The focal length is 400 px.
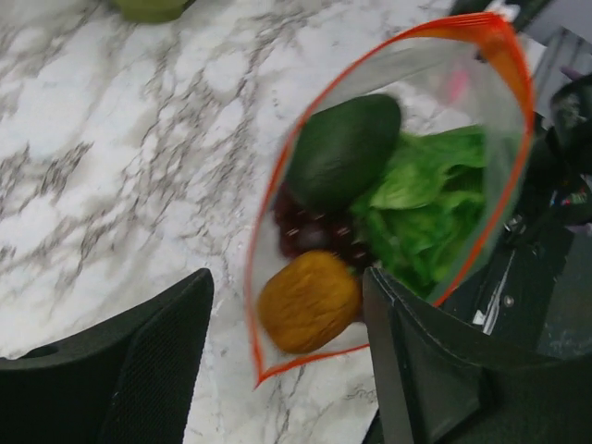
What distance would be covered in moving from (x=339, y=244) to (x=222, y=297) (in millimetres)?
178

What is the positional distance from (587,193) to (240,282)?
0.470 m

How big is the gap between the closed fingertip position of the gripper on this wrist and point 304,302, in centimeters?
8.0

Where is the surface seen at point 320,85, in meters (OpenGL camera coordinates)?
(0.031, 0.169, -0.498)

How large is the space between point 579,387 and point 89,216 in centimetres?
40.7

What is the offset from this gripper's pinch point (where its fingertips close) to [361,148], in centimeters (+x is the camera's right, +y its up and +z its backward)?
(3.6, 5.7, -5.3)

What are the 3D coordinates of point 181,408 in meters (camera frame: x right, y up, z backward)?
(-0.032, -0.053, -0.114)

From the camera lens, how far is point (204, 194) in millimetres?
411

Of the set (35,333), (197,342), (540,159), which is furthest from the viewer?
(540,159)

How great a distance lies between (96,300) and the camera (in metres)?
0.353

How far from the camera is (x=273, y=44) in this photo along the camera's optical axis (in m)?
0.507

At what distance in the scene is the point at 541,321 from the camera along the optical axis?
43.0cm

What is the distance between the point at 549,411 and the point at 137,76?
0.490 m

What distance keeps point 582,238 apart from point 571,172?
9.3 cm

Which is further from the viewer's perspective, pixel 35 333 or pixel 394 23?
pixel 394 23

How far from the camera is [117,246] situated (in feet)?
1.228

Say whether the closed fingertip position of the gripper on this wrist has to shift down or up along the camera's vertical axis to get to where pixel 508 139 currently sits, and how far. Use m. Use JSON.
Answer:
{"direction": "up", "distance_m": 0.053}

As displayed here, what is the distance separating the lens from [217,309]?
37.1 centimetres

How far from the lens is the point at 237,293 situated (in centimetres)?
38.0

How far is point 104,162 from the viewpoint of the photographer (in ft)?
1.322

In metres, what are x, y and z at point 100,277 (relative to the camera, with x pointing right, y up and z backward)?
(-0.175, -0.049, -0.361)

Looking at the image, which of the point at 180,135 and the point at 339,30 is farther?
the point at 339,30

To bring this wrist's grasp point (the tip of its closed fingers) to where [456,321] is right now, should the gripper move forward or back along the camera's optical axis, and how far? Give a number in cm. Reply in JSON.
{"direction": "back", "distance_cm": 5.6}

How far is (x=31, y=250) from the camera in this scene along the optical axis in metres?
0.358

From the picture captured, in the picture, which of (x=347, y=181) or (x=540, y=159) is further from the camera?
(x=540, y=159)

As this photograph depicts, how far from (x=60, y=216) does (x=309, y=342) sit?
0.918ft

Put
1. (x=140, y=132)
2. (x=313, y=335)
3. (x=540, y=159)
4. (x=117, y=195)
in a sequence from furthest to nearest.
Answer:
(x=540, y=159) → (x=140, y=132) → (x=117, y=195) → (x=313, y=335)
